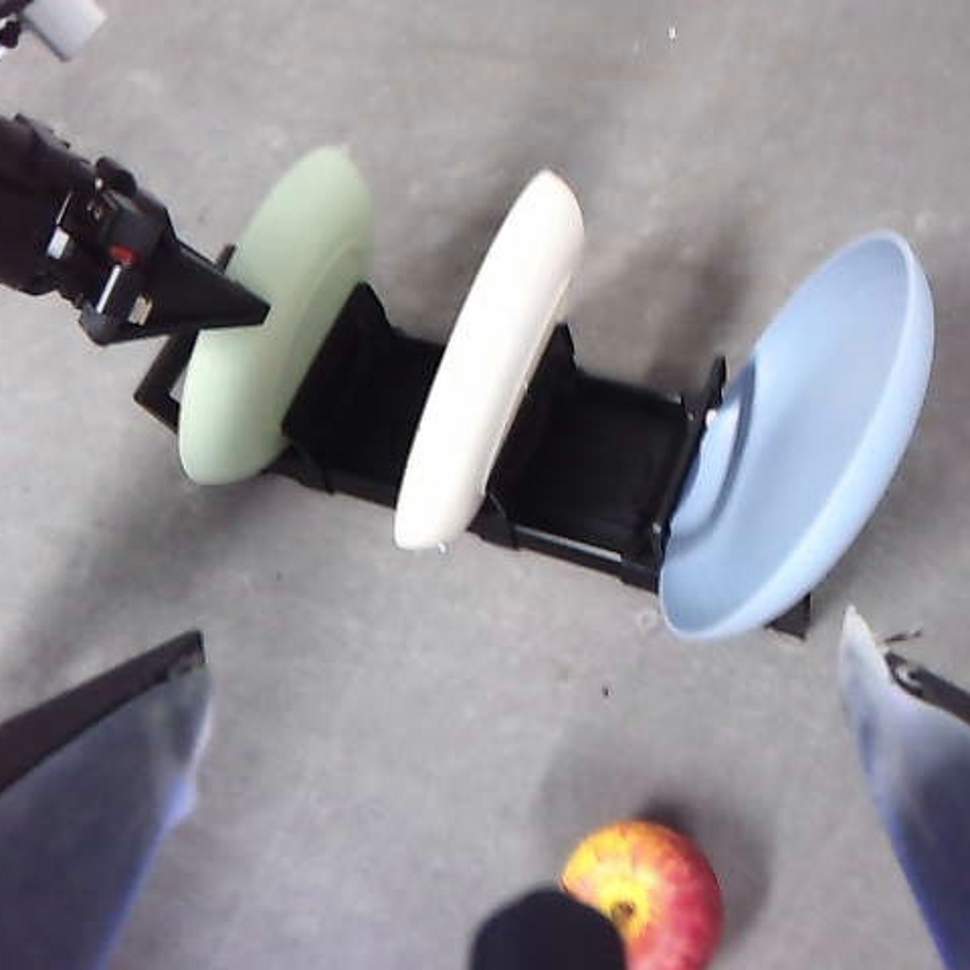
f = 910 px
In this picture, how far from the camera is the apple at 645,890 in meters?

0.374 meters.

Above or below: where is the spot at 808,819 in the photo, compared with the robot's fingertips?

Below.

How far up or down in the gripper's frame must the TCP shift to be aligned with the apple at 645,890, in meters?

0.219 meters down.

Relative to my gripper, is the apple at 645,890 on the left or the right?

Right.

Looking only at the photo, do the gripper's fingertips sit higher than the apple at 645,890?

Yes.

